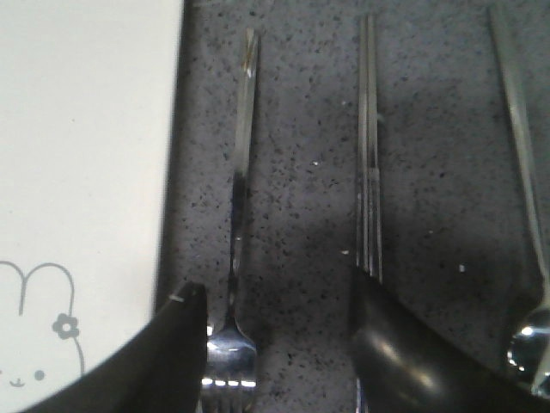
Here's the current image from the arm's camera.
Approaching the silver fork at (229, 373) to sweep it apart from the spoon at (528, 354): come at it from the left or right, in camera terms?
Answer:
right
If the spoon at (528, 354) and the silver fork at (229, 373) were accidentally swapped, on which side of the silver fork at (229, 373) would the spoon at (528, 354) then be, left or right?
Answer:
left
